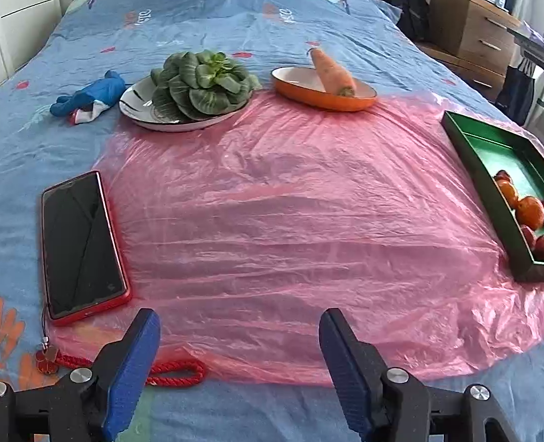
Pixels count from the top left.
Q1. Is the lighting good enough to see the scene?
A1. Yes, the scene is evenly and brightly lit.

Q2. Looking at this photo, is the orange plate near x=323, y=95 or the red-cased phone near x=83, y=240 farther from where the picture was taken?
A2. the orange plate

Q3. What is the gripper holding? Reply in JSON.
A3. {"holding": null}

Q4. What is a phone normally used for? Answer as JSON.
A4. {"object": "phone", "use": "calls, messages and apps"}

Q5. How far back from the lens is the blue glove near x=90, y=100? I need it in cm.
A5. approx. 34.6cm

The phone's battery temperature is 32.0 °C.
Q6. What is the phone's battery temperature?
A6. 32.0 °C

